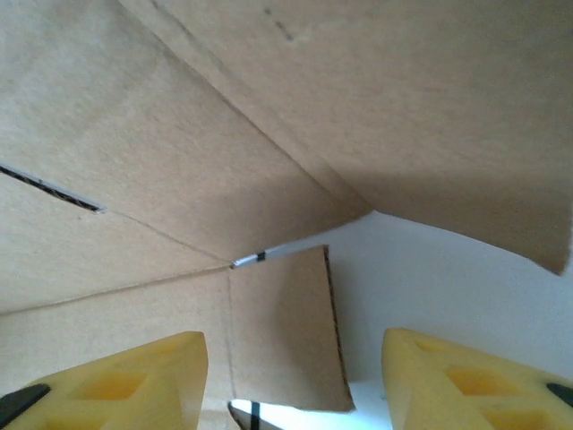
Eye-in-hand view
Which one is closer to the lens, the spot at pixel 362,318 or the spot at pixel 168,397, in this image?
spot at pixel 168,397
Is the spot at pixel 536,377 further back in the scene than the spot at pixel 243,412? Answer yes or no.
no
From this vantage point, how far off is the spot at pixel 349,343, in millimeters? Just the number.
103
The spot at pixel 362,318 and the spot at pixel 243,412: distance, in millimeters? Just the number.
55
